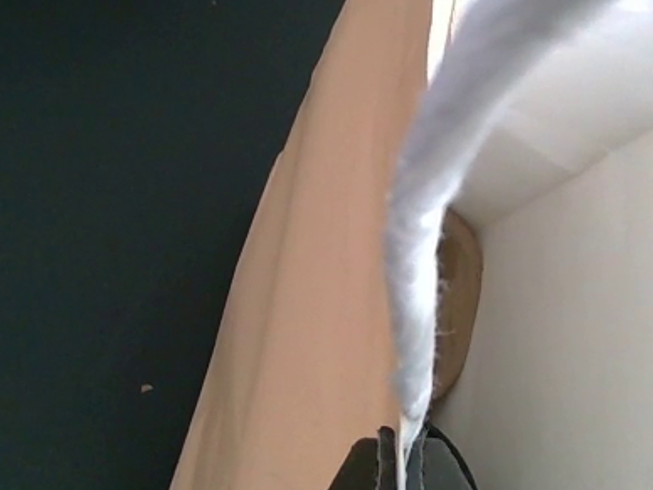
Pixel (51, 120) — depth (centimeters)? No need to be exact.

about 35 cm

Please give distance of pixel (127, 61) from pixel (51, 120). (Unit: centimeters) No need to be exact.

about 5 cm

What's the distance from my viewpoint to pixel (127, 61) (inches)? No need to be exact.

about 14 in

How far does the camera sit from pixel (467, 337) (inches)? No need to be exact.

about 13 in

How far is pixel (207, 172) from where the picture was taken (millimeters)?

about 361 mm

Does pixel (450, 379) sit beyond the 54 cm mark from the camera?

no

